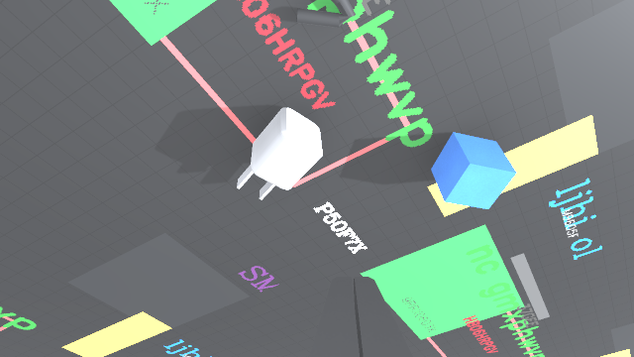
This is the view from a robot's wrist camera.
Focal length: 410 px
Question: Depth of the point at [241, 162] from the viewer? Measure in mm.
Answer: It's roughly 205 mm from the lens.

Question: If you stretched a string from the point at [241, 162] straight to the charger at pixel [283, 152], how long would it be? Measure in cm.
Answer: approx 4.1 cm

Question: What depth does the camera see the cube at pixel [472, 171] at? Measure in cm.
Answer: Maybe 18.5 cm.

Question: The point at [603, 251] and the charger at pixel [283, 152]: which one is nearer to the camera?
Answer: I'd say the charger at pixel [283, 152].

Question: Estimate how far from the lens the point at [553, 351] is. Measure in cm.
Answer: It's about 36.9 cm away.

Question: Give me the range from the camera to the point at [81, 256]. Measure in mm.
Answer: 245 mm, roughly.

